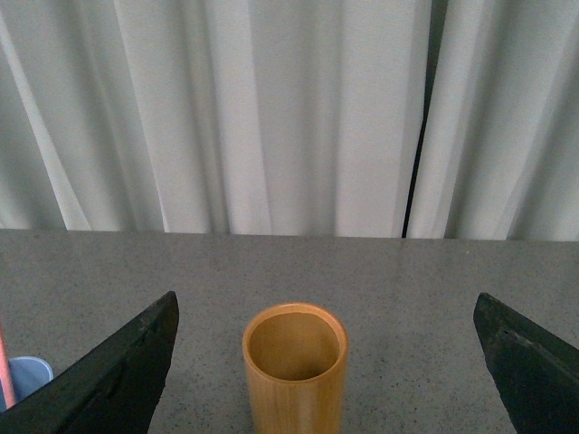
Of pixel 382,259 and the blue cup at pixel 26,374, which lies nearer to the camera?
the blue cup at pixel 26,374

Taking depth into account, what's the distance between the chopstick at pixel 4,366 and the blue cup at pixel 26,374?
about 2.3 cm

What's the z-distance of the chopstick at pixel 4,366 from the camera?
about 27.9 cm

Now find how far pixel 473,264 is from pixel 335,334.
about 38.2 cm

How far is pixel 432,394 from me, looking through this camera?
about 37.5 cm

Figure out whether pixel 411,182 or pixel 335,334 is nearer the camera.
pixel 335,334

